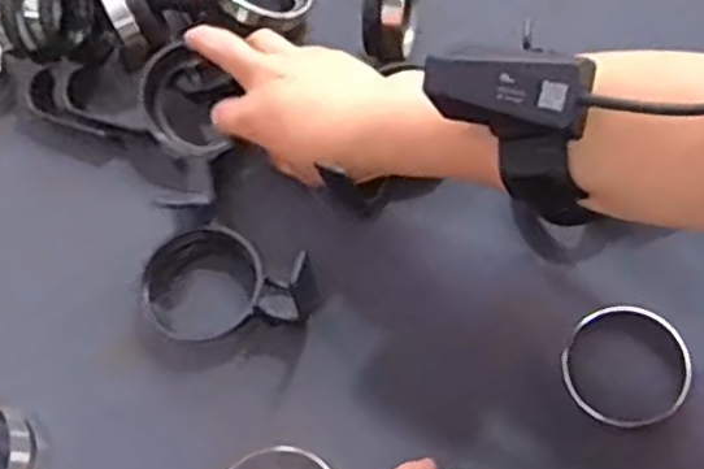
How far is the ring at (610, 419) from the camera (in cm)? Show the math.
Opposite edges: (561, 367), (692, 367)
Actual span ≈ 7.4 cm
Span in the image = 692 - 561 = 131 px
Focal length ≈ 810 px
Distance from the camera = focal length * actual span / span in the image = 810 * 7.4 / 131 = 45.8 cm
